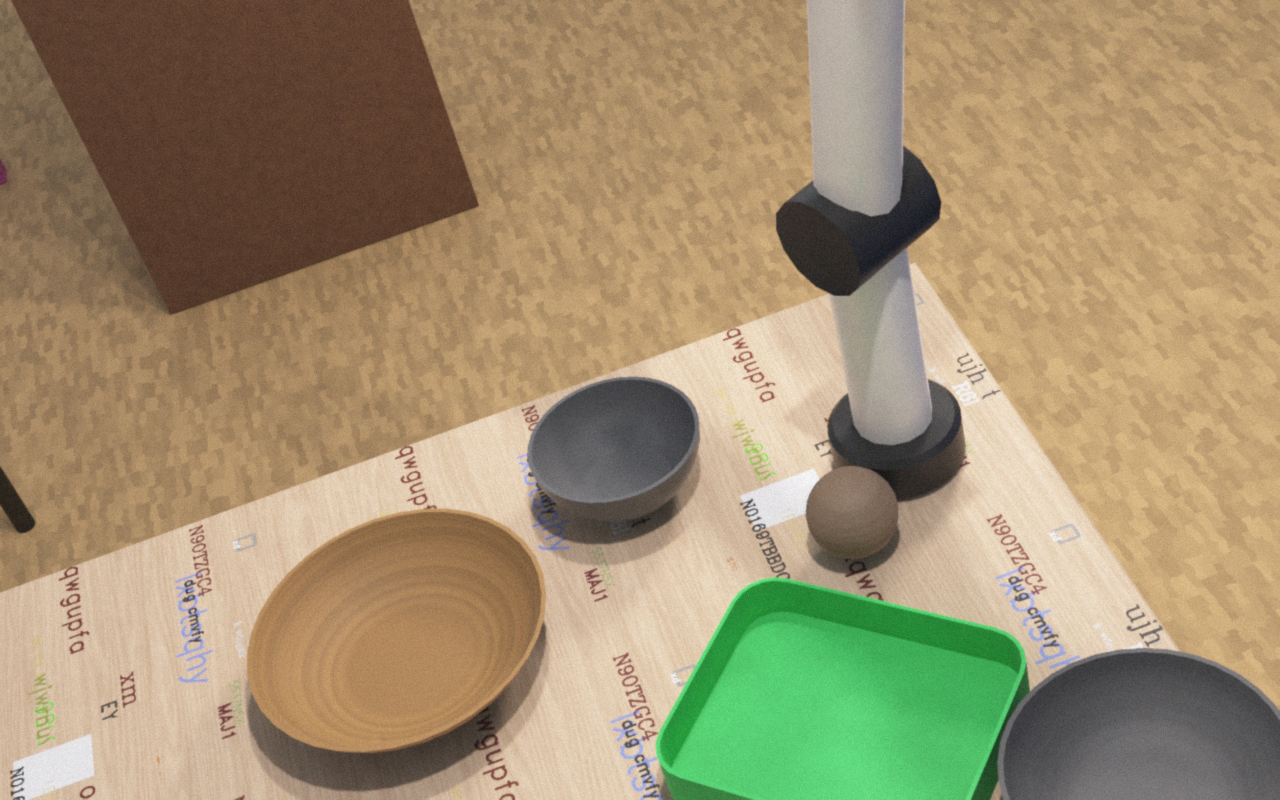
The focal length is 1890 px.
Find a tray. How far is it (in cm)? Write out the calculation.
Location: (841, 702)
Endpoints: (683, 688), (1029, 688)
Span in the image = 1029 - 683 = 346 px
Real span ~ 19.6 cm
Depth = focal length * real span / span in the image = 1890 * 19.6 / 346 = 107.1 cm
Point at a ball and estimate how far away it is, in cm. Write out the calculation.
Location: (852, 512)
Endpoints: (831, 471), (872, 553)
Span in the image = sqrt((872 - 831)**2 + (553 - 471)**2) = 92 px
Real span ~ 5.5 cm
Depth = focal length * real span / span in the image = 1890 * 5.5 / 92 = 113.0 cm
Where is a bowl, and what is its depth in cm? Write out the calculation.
Location: (396, 631)
Endpoints: (257, 701), (537, 561)
Span in the image = sqrt((537 - 257)**2 + (701 - 561)**2) = 313 px
Real span ~ 19.0 cm
Depth = focal length * real span / span in the image = 1890 * 19.0 / 313 = 114.7 cm
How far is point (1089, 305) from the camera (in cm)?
248.2
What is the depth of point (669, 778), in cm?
105.5
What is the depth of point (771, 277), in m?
2.662
